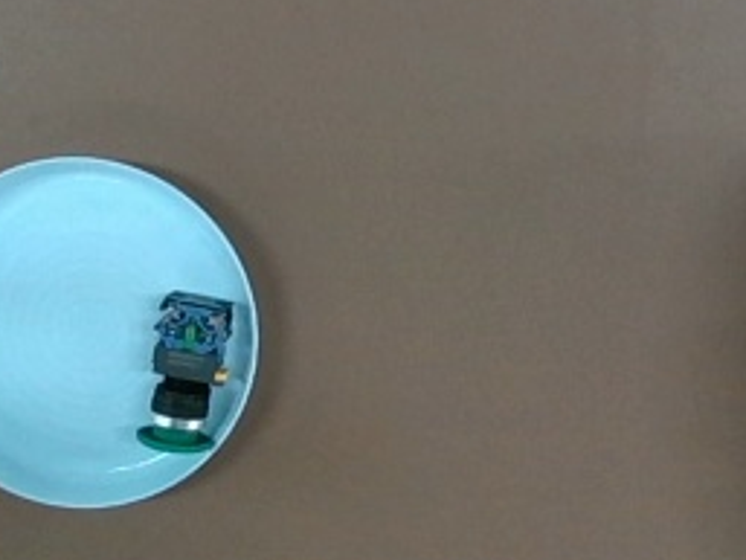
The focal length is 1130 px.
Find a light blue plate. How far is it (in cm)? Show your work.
Pixel: (36, 285)
Opposite edges: (79, 158), (79, 506)
Span in pixels = 506 - 158 = 348 px
Real span: about 18.4 cm
Distance from the camera = focal length * real span / span in pixels = 1130 * 18.4 / 348 = 59.7 cm
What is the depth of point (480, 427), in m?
0.601
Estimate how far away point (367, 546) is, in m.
0.608
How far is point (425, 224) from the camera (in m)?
0.590
